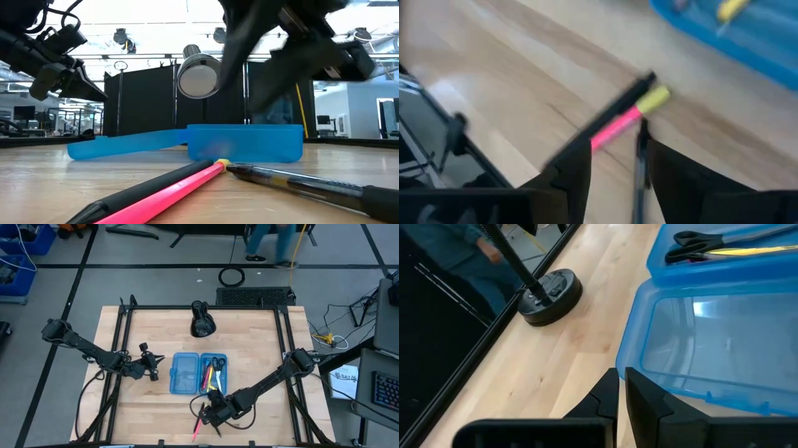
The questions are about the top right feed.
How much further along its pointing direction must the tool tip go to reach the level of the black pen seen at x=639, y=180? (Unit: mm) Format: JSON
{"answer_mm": 36}
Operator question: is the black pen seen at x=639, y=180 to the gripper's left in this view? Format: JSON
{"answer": false}
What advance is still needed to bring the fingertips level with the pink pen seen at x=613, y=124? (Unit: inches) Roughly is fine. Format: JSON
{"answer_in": 2}
